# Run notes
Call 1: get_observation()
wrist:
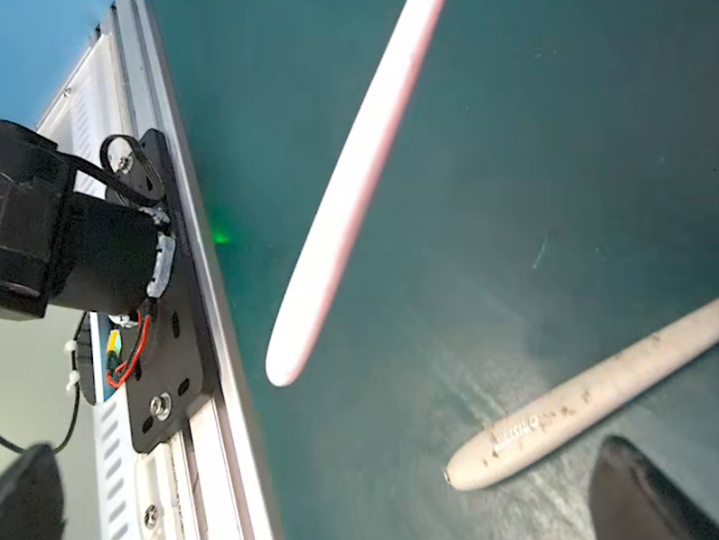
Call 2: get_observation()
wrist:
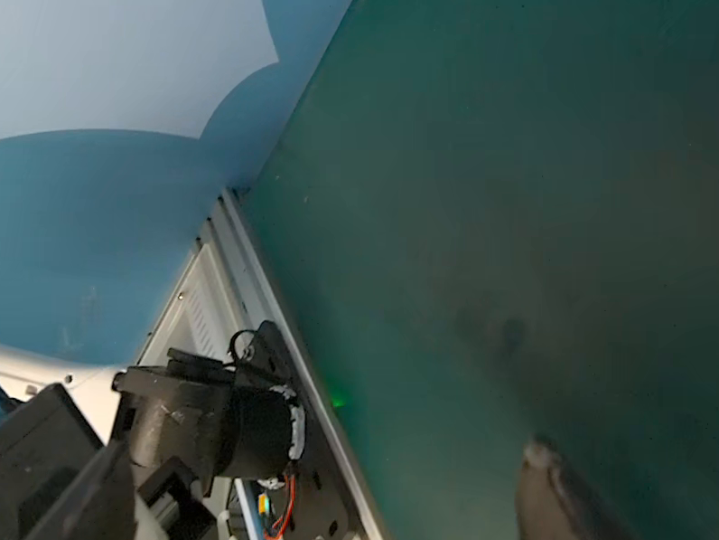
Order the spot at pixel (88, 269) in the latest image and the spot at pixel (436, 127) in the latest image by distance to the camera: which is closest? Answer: spot at pixel (436, 127) in the latest image
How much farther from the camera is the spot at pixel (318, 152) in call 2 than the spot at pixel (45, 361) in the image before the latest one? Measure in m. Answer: 0.124
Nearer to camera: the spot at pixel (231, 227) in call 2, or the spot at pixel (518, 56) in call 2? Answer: spot at pixel (518, 56) in call 2
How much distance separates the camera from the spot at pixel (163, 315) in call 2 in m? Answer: 0.786
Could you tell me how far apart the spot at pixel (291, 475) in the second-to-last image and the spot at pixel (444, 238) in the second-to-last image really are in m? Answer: 0.122
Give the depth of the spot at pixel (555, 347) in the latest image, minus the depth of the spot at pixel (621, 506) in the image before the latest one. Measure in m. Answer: 0.272
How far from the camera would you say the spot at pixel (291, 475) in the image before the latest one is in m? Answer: 0.292
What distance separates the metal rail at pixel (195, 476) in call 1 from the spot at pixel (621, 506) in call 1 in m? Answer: 0.275
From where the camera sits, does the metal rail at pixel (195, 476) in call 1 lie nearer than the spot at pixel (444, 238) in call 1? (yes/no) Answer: No.
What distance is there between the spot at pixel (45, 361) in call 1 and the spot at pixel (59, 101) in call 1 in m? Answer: 0.255
